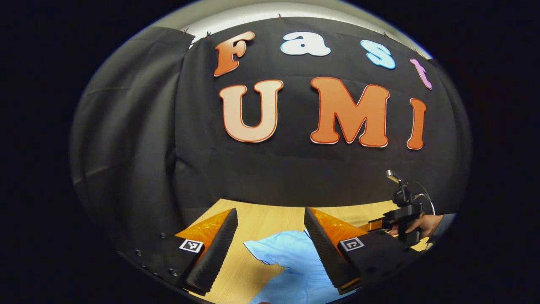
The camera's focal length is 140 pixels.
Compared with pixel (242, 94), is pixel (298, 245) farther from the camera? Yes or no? no
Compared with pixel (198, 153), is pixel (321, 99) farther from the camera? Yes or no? no
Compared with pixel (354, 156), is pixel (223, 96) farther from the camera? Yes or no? yes
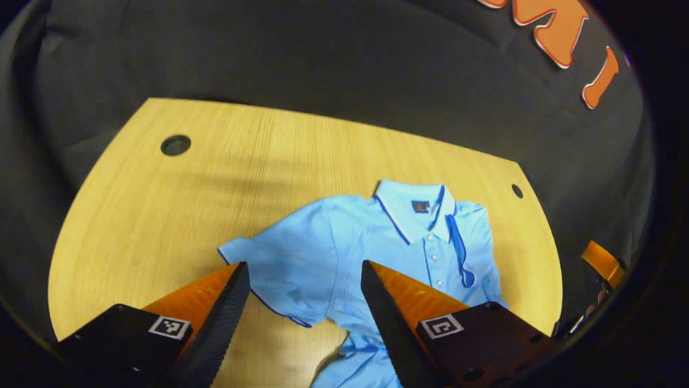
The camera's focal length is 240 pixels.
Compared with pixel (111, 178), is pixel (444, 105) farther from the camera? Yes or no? yes
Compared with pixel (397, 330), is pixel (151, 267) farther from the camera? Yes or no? yes
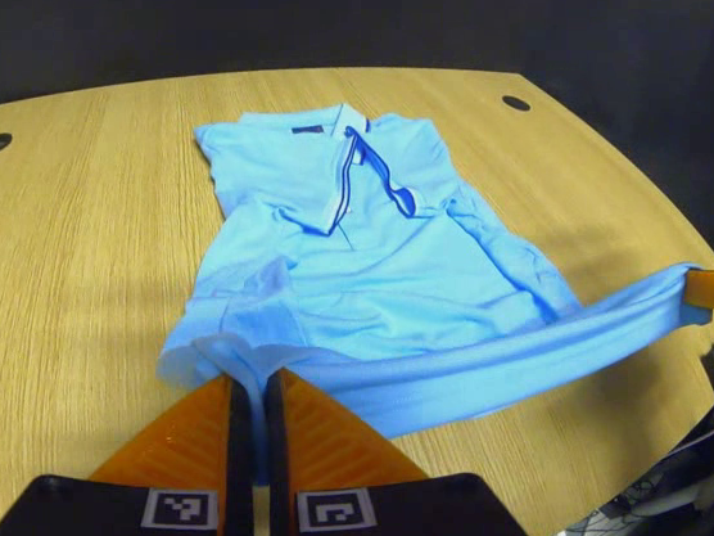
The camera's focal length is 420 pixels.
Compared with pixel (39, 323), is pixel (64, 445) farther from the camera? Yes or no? no
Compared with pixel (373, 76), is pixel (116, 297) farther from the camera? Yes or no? no
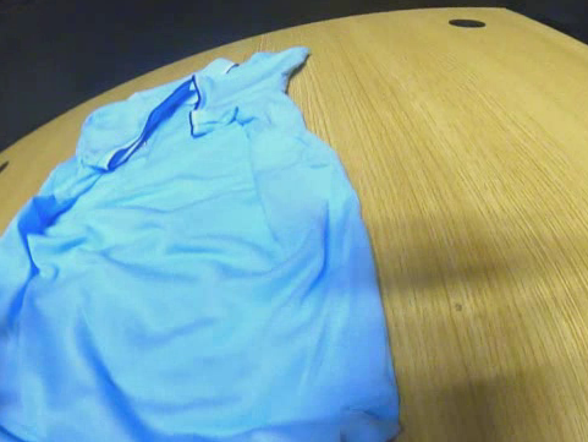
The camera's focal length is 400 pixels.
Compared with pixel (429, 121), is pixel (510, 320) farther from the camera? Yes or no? no
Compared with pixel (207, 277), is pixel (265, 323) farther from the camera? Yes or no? no
